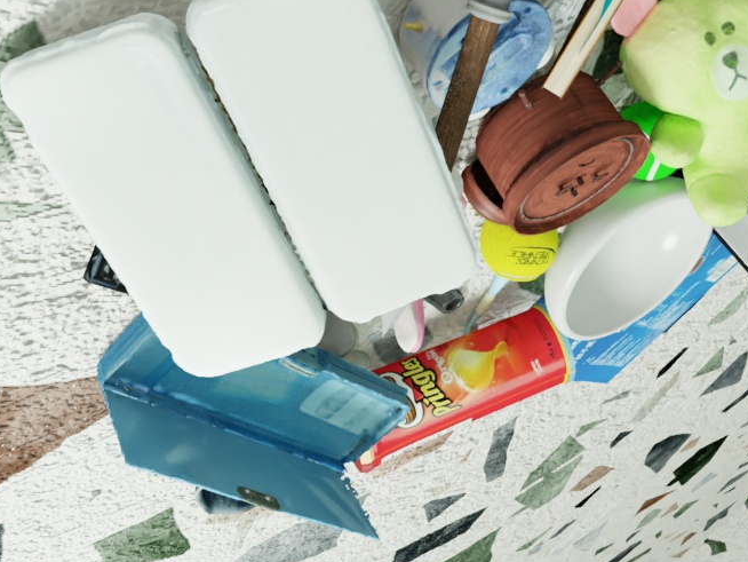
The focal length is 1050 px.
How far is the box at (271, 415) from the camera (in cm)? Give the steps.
Opposite edges: (105, 352), (390, 431)
True size across the line of sight: about 21.2 cm
Size in pixels = sqrt((390 - 105)^2 + (431 - 352)^2) = 296 px
Depth = focal length * true size / size in pixels = 1050 * 21.2 / 296 = 75.2 cm
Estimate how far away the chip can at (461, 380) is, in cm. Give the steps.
Opposite edges: (355, 462), (567, 364)
True size across the line of sight: about 21.4 cm
Size in pixels = sqrt((567 - 355)^2 + (462 - 364)^2) = 234 px
Depth = focal length * true size / size in pixels = 1050 * 21.4 / 234 = 96.0 cm
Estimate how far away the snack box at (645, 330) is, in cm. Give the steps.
Opposite edges: (567, 373), (736, 261)
True size across the line of sight: about 21.6 cm
Size in pixels = sqrt((736 - 567)^2 + (373 - 261)^2) = 203 px
Depth = focal length * true size / size in pixels = 1050 * 21.6 / 203 = 111.7 cm
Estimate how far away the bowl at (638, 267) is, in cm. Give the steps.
Opposite edges: (547, 312), (694, 208)
True size across the line of sight: about 16.1 cm
Size in pixels = sqrt((694 - 547)^2 + (312 - 208)^2) = 180 px
Depth = focal length * true size / size in pixels = 1050 * 16.1 / 180 = 93.9 cm
